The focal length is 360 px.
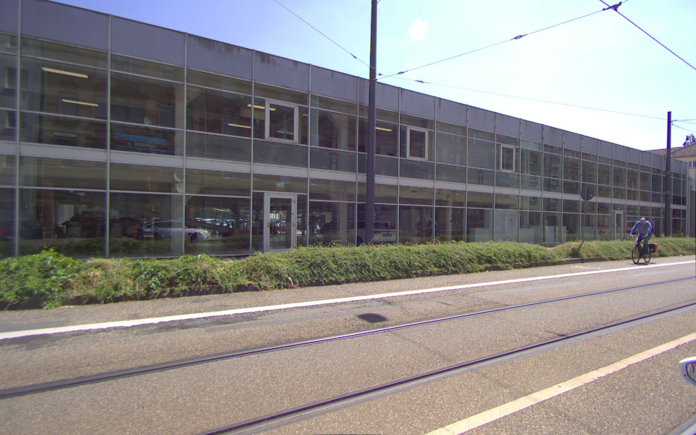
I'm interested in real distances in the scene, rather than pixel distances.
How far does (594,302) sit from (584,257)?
9277 mm

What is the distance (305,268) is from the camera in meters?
8.48

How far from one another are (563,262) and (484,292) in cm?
804

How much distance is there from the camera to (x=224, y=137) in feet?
39.9

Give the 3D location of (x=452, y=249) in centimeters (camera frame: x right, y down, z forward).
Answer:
(318, 88, 1114)

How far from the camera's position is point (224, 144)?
12164mm

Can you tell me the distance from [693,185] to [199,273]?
44.1 metres

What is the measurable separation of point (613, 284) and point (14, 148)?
15.8 meters

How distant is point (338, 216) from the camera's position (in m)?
15.6

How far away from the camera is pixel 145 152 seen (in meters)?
11.5

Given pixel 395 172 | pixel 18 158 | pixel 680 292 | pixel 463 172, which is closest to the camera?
pixel 680 292

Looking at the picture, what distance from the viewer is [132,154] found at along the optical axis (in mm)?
10821

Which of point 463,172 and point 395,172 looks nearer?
point 395,172

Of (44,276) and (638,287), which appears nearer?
(44,276)

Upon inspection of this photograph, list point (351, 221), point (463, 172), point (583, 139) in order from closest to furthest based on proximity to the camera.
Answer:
point (351, 221) < point (463, 172) < point (583, 139)

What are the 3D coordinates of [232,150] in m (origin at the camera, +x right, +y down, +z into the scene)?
(-4.07, -2.31, 12.26)

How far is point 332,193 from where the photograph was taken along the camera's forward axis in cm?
1553

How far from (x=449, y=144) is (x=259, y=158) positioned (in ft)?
32.0

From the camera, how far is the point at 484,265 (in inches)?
451

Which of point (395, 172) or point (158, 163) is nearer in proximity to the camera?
point (158, 163)

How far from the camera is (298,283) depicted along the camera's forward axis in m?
8.19

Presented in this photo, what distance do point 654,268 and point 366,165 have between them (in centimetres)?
1058

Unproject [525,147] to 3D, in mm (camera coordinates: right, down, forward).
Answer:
(10144, -4067, 20718)
